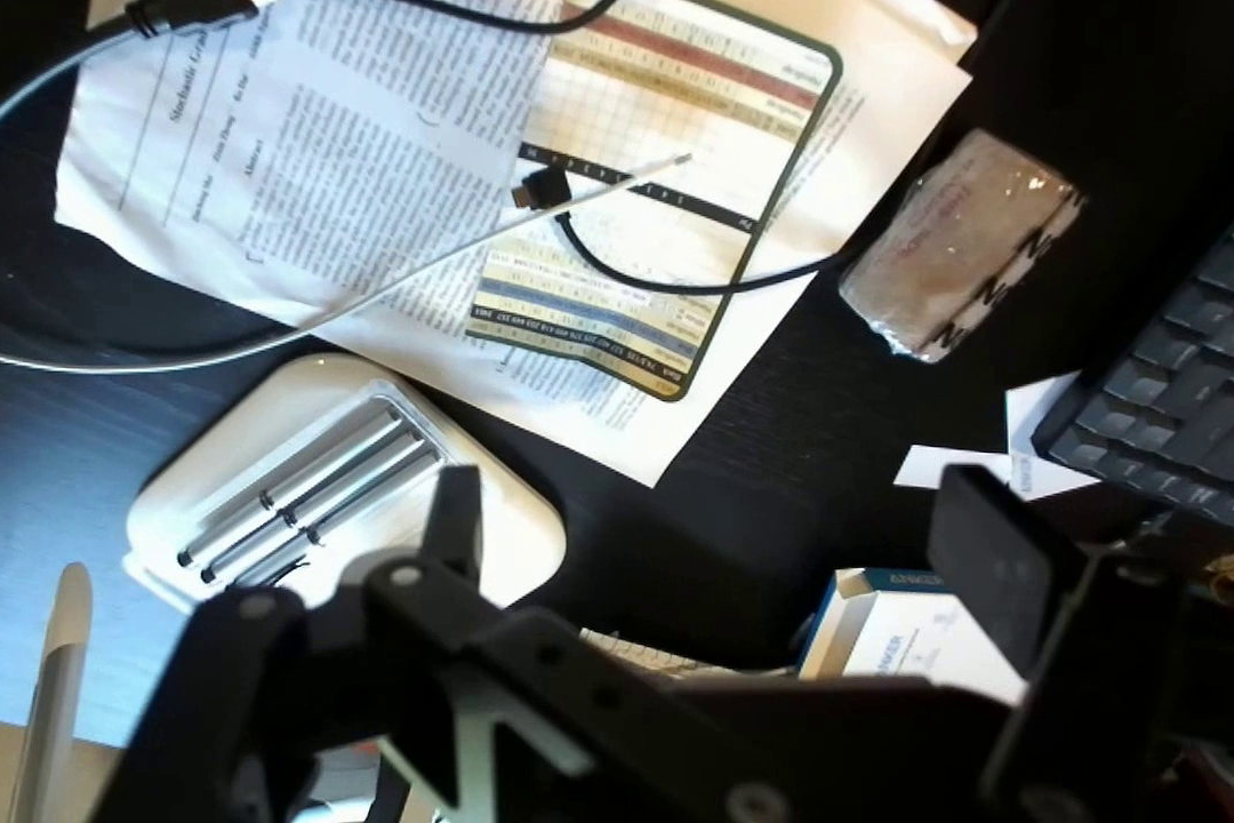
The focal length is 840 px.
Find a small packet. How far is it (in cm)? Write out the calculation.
Pixel: (961, 246)
Endpoints: (906, 198), (1007, 289)
Size in the image = sqrt((1007 - 906)^2 + (289 - 198)^2) = 136 px
True size: about 4.9 cm
Depth = focal length * true size / size in the image = 840 * 4.9 / 136 = 30.3 cm
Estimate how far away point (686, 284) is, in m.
0.347
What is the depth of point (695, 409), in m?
0.385
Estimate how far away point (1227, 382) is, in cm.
35.3
